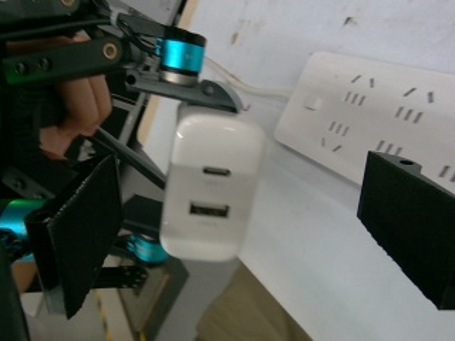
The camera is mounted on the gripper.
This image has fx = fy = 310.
In this photo, does the power strip @ (405, 114) lie less than 500 millimeters from the point the shot was taken from?
yes

In the actual world, the charger @ (212, 185) is how far from the power strip @ (405, 114)? Answer in a sentence.
As the crow flies, the charger @ (212, 185) to the power strip @ (405, 114) is 177 millimeters.

Compare the depth of the charger @ (212, 185) and point (262, 313). Which is farther? Answer in a sentence.
Between the charger @ (212, 185) and point (262, 313), the more distant from the lens is point (262, 313).

I'm trying to tell which is farther from the camera, point (409, 223) or point (51, 166). Answer in a sentence.
Of the two, point (409, 223) and point (51, 166), the farther is point (51, 166).

What depth does the camera see point (171, 215) at? Answer in a sentence.
The camera is separated from point (171, 215) by 95 millimeters.

Tell me whether point (72, 20) is closer to the camera than point (439, 148).
yes

So how far away from us is point (213, 178) in this picture? Answer in a sentence.
From the lens, point (213, 178) is about 91 millimeters away.

What's the spatial distance between point (51, 166) and point (262, 313)? Answer in a sentence.
Taking depth into account, point (51, 166) and point (262, 313) are 380 millimeters apart.

